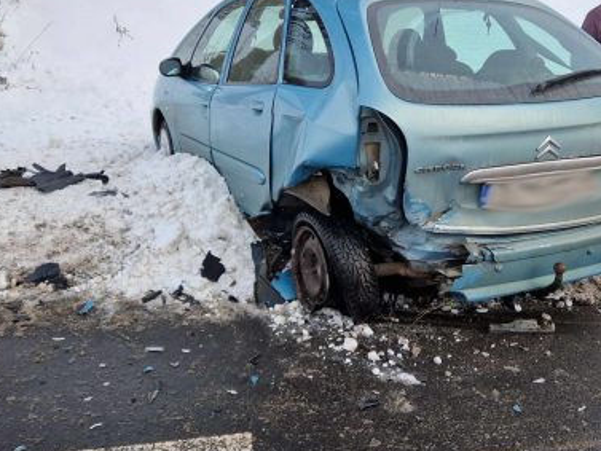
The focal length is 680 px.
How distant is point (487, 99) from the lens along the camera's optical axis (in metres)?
2.98

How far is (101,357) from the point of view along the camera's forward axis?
126 inches

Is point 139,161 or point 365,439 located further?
point 139,161

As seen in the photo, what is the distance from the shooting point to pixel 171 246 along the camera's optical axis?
4.10 metres

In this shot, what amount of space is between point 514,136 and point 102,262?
2.52 m

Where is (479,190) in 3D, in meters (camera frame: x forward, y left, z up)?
(2.91, -0.78, 0.15)

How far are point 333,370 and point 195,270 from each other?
1240 mm

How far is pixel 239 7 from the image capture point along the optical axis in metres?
4.54

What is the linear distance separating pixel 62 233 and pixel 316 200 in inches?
78.4

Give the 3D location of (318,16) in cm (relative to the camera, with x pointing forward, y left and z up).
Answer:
(347, -9, 109)

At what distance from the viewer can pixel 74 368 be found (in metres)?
3.10

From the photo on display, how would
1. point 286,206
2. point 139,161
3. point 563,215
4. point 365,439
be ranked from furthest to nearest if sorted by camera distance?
1. point 139,161
2. point 286,206
3. point 563,215
4. point 365,439

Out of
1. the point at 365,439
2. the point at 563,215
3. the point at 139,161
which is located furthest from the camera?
the point at 139,161

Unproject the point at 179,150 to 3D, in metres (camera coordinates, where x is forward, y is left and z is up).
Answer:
(5.23, 0.94, 0.58)

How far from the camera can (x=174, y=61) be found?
4896mm

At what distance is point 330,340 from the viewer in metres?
3.27

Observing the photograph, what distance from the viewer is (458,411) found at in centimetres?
276

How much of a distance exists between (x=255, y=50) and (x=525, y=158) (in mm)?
1867

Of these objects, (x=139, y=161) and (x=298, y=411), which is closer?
(x=298, y=411)

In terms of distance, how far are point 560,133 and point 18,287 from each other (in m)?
2.99

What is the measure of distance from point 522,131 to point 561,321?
1.14m

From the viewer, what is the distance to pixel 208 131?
14.9 feet
